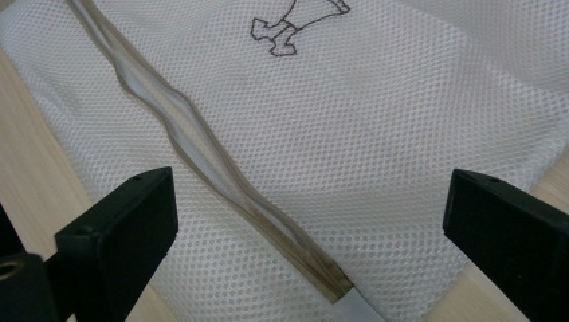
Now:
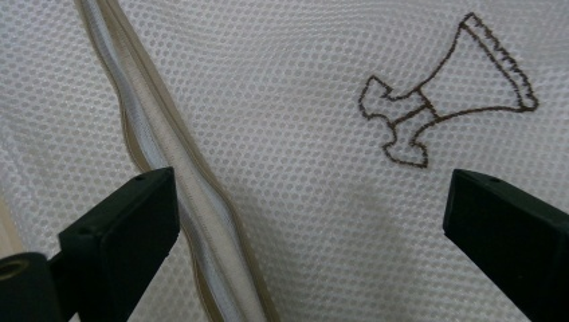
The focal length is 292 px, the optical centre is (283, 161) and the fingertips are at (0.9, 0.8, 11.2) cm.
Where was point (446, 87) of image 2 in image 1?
[298, 14]
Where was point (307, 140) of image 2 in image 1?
[225, 58]
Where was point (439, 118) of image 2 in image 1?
[297, 29]
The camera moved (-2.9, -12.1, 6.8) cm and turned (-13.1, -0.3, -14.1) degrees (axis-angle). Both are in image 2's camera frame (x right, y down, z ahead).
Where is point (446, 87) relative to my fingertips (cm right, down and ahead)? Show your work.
Same point in image 1: (298, 14)
Lens distortion: small
With the camera's turn undone = (298, 14) rotated by (13.1, 0.3, 14.1) degrees = (352, -72)
Shift in y = -72 - 87 = -159 px
Pixels from centre = -72 - 161 = -233 px
Depth = (focal length × move down - pixels from centre × move ahead) / shift = (292 × (-12.1) - (-233) × 6.8) / (-159) = (-3533.2 - (-1584.4)) / (-159) = -1948.8 / (-159) = 12.3 cm
Right of the camera = (x - centre x) × depth / focal length = (446 - 283) × 12.3 / 292 = 6.9 cm
Down from the camera = (y - centre y) × depth / focal length = (87 - 161) × 12.3 / 292 = -3.1 cm
From the fingertips = (right, down, depth) - fingertips = (6.9, -3.1, 12.3) - (0.9, 0.8, 11.2) = (6.0, -3.9, 1.1) cm
Between the fingers? no
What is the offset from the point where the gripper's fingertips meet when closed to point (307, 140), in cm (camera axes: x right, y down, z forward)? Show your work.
Same point in image 1: (225, 58)
Lens distortion: small
With the camera's turn undone = (225, 58) rotated by (13.1, 0.3, 14.1) degrees = (259, -37)
Shift in y = -37 - 140 = -177 px
Pixels from centre = -37 - 161 = -198 px
Depth = (focal length × move down - pixels from centre × move ahead) / shift = (292 × (-12.1) - (-198) × 6.8) / (-177) = (-3533.2 - (-1346.4)) / (-177) = -2186.8 / (-177) = 12.4 cm
Right of the camera = (x - centre x) × depth / focal length = (307 - 283) × 12.4 / 292 = 1.0 cm
Down from the camera = (y - centre y) × depth / focal length = (140 - 161) × 12.4 / 292 = -0.9 cm
From the fingertips = (right, down, depth) - fingertips = (1.0, -0.9, 12.4) - (0.9, 0.8, 11.2) = (0.1, -1.7, 1.2) cm
Between the fingers? no
